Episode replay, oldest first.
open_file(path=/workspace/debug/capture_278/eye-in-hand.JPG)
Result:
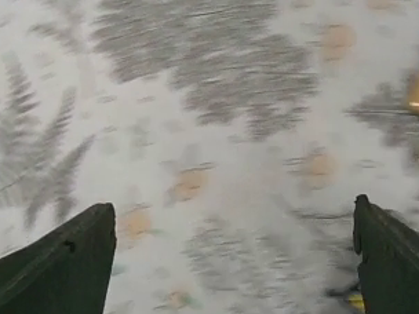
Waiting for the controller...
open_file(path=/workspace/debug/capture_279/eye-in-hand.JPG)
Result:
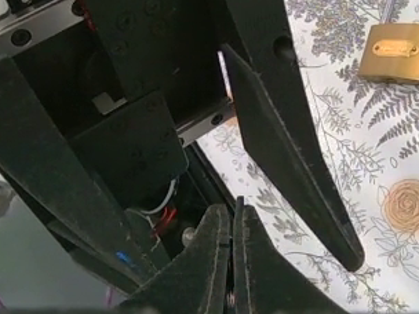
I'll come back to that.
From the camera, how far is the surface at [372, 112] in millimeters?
429 millimetres or so.
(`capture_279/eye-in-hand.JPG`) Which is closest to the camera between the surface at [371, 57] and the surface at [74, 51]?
Pretty sure it's the surface at [74, 51].
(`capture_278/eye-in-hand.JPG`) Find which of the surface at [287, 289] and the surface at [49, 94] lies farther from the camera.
The surface at [49, 94] is further away.
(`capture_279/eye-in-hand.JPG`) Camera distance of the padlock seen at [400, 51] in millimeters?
Its depth is about 407 millimetres.
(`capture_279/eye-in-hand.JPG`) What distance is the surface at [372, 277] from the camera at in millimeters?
I'd say 393 millimetres.
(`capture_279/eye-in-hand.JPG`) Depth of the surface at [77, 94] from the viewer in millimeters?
Estimated at 186 millimetres.
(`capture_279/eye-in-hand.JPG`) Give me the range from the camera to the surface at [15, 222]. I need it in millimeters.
Approximately 802 millimetres.
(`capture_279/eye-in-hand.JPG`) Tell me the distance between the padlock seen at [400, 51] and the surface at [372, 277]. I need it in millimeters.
It's about 172 millimetres.
